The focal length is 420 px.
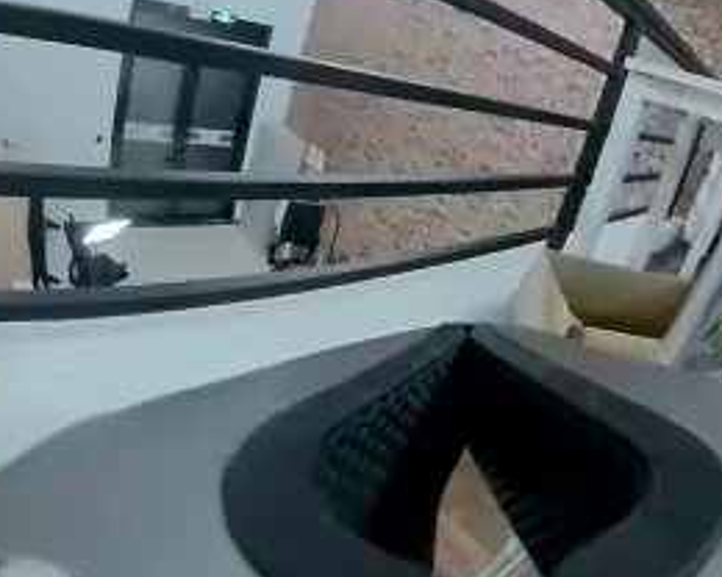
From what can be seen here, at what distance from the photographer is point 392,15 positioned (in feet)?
11.685

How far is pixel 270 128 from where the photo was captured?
530.3cm

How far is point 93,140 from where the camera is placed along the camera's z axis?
171.60 inches

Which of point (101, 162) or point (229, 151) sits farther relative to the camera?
point (229, 151)

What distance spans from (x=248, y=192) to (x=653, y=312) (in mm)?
905

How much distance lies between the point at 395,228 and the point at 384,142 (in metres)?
0.878

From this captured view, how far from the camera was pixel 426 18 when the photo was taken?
3244mm

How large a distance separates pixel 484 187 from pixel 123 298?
0.681m

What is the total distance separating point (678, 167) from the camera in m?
1.050

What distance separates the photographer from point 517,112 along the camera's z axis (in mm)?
765

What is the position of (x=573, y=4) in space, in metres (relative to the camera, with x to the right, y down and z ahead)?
(1.450, -1.903, 2.164)

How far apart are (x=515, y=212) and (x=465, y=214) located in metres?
0.477

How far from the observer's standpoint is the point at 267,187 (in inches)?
23.17

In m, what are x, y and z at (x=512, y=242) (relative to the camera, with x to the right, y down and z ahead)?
(0.389, -0.105, 1.053)

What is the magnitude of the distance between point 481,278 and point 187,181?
29.83 inches

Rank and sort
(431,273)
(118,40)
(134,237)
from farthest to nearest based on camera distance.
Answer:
1. (134,237)
2. (431,273)
3. (118,40)

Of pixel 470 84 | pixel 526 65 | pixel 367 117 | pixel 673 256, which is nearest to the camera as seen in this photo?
pixel 673 256

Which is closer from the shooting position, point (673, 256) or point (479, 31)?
point (673, 256)

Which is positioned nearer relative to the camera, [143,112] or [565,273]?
[565,273]

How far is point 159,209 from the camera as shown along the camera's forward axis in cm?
534.2

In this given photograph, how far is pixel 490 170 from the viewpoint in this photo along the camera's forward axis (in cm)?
310.7

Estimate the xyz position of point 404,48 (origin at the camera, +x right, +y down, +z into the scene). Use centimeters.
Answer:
(34.9, -226.4, 353.9)

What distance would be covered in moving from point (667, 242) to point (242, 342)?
85.40 inches
